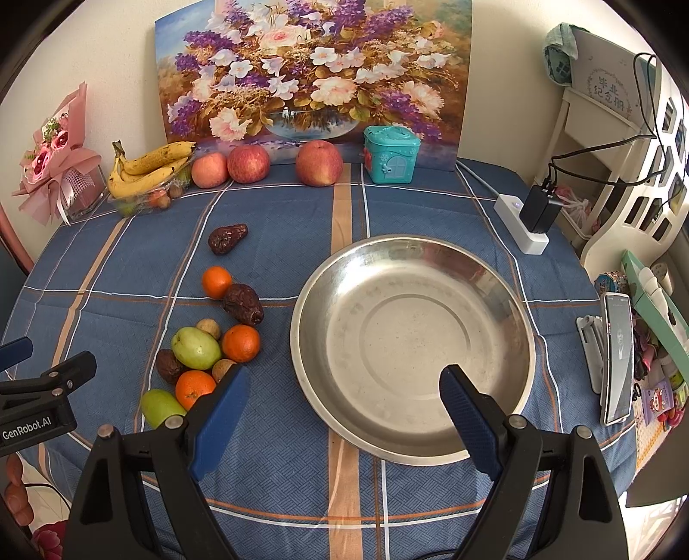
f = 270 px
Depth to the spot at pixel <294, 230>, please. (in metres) The camera is 0.332 m from the spot at pixel <294, 230>.
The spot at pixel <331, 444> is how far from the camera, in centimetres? Somewhere near 19.5 cm.
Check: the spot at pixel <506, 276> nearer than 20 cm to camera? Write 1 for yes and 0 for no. 0
